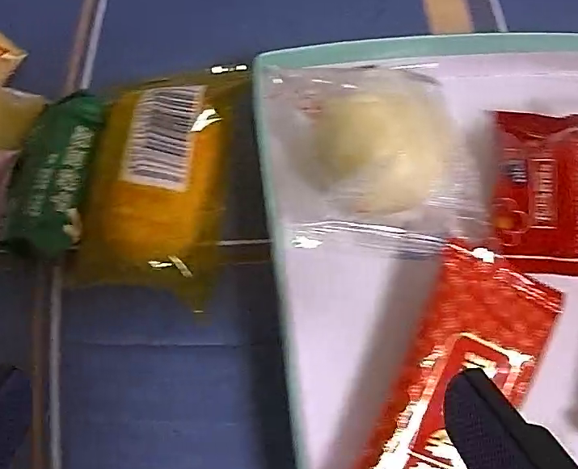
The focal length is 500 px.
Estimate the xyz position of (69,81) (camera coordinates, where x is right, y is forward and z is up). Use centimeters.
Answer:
(-12.0, 24.6, 8.5)

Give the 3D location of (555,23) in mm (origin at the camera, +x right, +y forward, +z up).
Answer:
(168, 255, 127)

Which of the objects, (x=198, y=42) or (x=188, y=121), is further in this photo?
(x=198, y=42)

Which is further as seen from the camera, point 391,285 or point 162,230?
point 391,285

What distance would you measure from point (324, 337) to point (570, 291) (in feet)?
0.388

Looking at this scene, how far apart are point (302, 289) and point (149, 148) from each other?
0.279 feet

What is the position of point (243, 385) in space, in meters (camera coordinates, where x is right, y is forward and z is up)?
(-0.018, 0.197, -0.062)

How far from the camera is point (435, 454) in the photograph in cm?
17.3

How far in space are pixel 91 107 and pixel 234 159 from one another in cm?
7.0

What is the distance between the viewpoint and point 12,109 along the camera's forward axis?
0.211 meters

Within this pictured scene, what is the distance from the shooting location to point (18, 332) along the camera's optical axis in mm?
203

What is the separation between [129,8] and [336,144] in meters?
0.166

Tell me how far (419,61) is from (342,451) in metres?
0.180

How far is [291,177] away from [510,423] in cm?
13.1

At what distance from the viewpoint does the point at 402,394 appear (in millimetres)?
179

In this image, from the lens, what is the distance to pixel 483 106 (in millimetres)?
234

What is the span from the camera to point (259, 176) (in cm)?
22.6

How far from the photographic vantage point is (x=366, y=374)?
0.197 m

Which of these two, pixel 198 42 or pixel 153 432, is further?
pixel 198 42

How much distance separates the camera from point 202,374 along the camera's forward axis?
0.199 meters

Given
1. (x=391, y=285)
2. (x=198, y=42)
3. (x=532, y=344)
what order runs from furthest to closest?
(x=198, y=42)
(x=391, y=285)
(x=532, y=344)

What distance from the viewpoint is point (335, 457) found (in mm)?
186

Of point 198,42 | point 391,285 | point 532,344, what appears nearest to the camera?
point 532,344
